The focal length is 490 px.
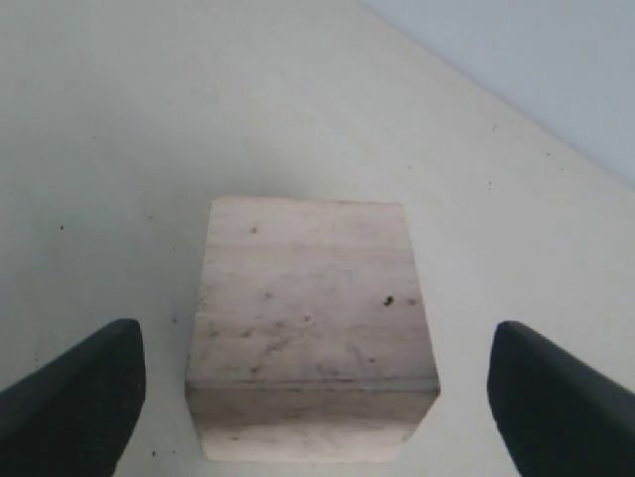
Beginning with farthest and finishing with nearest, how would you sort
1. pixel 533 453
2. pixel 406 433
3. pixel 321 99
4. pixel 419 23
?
1. pixel 419 23
2. pixel 321 99
3. pixel 406 433
4. pixel 533 453

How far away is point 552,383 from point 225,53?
27.0cm

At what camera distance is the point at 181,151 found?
246 millimetres

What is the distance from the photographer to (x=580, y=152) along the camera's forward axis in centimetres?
26.6

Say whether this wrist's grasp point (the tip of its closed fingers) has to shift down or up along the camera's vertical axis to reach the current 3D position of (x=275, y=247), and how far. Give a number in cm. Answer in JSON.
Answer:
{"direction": "up", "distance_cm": 2.4}

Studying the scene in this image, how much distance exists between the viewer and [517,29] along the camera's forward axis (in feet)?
0.87

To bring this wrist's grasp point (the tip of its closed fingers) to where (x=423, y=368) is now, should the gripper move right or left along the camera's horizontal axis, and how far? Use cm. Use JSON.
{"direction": "right", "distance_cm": 2.6}

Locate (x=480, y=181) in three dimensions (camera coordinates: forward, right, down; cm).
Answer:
(24.8, 8.3, -1.9)

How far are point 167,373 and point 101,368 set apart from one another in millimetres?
80

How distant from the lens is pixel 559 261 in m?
0.22

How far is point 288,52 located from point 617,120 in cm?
18.8

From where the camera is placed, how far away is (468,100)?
29.2 centimetres

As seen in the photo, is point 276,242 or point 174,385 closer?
point 276,242

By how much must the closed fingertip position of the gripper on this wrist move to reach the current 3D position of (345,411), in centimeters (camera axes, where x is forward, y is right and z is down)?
(0.3, 0.8, 1.6)

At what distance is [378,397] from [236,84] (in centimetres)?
21.7

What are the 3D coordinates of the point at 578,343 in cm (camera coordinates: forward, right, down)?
(19.3, 10.2, 4.8)

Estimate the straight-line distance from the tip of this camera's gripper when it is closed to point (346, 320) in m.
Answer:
0.01

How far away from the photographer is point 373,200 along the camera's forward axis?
0.766 ft

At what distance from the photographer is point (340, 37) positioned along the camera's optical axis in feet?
1.08

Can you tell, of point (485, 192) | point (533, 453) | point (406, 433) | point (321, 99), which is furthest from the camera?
point (321, 99)

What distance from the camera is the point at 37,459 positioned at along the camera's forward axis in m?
0.08

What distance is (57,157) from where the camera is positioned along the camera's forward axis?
238 mm

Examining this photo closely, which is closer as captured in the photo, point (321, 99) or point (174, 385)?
point (174, 385)

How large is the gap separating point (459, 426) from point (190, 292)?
0.361 feet

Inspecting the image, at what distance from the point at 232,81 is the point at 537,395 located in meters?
0.24

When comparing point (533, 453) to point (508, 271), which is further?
point (508, 271)

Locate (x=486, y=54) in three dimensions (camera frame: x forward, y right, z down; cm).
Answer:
(28.9, 10.0, -9.7)
